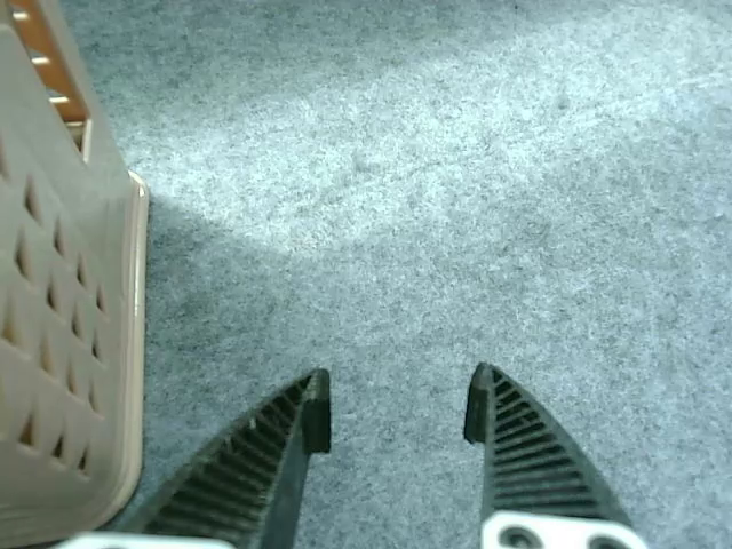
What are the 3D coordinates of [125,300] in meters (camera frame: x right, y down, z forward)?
(-0.090, 0.009, 0.187)

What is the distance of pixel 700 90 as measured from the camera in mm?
275

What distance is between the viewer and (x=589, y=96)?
0.264 m

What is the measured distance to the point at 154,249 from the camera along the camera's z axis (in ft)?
0.654

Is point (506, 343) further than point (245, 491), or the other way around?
point (506, 343)

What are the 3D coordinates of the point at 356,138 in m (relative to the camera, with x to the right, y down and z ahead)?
(-0.008, -0.063, 0.235)

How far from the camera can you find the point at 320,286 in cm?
19.9

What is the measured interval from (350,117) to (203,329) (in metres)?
0.120

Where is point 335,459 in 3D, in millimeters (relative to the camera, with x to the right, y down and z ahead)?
(-13, 60, 170)

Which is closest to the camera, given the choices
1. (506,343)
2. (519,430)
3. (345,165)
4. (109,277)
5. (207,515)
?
(207,515)

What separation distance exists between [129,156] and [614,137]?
224mm

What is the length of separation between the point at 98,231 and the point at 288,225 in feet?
0.231

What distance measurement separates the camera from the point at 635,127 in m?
0.257

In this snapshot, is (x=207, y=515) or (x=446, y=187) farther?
(x=446, y=187)

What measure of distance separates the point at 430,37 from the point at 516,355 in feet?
0.579

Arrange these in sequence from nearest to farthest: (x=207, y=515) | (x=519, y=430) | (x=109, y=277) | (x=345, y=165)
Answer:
(x=207, y=515)
(x=519, y=430)
(x=109, y=277)
(x=345, y=165)

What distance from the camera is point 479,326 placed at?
19.8 centimetres

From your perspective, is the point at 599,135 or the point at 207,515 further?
the point at 599,135

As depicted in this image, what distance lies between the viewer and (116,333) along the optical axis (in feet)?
0.569

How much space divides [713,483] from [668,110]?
0.597 feet

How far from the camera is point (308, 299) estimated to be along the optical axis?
0.196 metres

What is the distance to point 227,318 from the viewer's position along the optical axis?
0.620ft

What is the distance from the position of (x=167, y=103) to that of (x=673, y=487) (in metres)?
0.254
